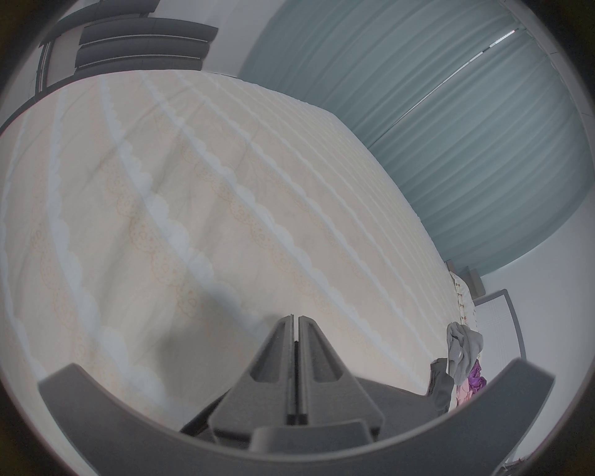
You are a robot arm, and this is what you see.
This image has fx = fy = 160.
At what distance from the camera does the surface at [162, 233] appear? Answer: 92 mm
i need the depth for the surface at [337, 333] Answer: 140 mm
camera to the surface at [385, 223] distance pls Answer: 361 mm
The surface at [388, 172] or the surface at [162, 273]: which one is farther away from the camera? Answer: the surface at [388, 172]
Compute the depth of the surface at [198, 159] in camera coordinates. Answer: 136 mm
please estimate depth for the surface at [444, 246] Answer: 1156 mm
